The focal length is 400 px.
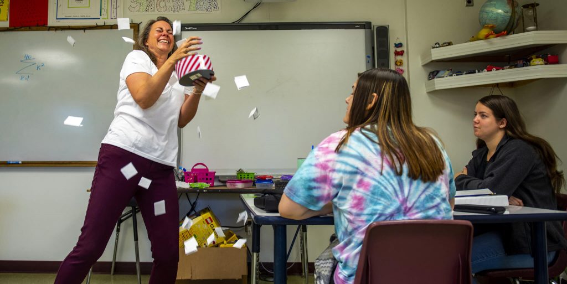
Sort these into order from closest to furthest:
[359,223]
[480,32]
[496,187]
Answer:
[359,223]
[496,187]
[480,32]

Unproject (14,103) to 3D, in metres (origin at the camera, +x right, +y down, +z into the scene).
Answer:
(-2.21, -0.31, 3.29)

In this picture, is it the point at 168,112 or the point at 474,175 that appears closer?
the point at 168,112

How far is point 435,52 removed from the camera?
3.11 m

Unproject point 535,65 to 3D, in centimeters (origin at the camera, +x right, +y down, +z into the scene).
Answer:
(175, -53, 279)

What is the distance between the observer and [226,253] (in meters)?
2.82

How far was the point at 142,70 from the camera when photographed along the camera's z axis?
1.68m

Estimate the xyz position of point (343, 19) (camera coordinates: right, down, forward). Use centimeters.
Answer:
(50, -102, 336)

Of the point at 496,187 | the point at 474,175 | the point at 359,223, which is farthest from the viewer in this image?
the point at 474,175

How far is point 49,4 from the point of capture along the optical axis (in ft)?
11.0

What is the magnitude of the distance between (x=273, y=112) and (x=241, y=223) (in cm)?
94

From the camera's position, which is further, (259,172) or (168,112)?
(259,172)

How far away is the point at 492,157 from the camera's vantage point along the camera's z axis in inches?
75.1

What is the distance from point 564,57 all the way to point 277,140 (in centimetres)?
216

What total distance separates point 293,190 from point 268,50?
2375 millimetres

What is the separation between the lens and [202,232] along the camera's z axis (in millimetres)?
2887

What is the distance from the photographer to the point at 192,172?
298 cm

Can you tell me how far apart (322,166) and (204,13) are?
2.68m

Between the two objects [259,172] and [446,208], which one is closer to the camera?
[446,208]

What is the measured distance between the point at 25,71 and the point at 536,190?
3671mm

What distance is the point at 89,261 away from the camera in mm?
1548

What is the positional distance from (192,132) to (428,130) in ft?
7.91

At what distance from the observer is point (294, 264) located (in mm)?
3248
